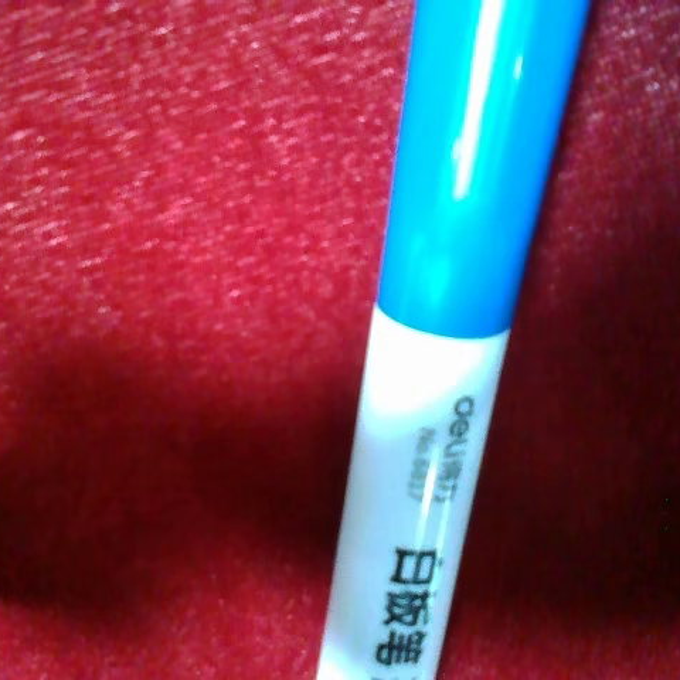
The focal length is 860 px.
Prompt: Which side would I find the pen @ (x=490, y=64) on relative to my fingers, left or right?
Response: right

